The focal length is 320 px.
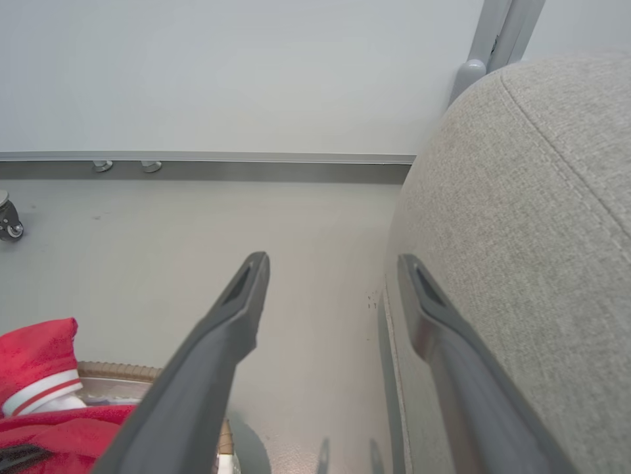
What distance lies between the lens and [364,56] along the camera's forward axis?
442 mm

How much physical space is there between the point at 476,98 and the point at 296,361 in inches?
12.22

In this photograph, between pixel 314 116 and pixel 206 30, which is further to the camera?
pixel 314 116

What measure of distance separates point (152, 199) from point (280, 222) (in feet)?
0.806

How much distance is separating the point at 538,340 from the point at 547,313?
11 millimetres

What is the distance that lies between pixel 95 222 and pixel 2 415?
404 millimetres

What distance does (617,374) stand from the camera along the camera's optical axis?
92 mm

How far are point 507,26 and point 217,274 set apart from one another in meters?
0.512

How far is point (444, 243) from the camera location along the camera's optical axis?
18.3 centimetres

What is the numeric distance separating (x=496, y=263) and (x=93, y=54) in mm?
573

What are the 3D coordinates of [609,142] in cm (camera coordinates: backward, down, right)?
(-12.8, -3.9, 12.3)

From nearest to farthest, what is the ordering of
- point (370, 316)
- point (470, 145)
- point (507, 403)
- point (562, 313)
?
point (507, 403) → point (562, 313) → point (470, 145) → point (370, 316)

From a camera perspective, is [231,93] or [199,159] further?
[199,159]

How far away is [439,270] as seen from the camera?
0.602ft

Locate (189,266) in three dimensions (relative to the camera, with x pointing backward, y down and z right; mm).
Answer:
(-473, 43, -183)

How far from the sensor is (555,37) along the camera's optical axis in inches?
16.23

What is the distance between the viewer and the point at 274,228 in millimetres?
518

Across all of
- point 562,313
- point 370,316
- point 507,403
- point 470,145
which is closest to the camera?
point 507,403

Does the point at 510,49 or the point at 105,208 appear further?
the point at 105,208

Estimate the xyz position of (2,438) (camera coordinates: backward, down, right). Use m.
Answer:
(-0.182, 0.118, -0.185)

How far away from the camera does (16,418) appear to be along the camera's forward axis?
195 millimetres

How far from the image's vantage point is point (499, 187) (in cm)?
15.6

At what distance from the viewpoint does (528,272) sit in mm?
127
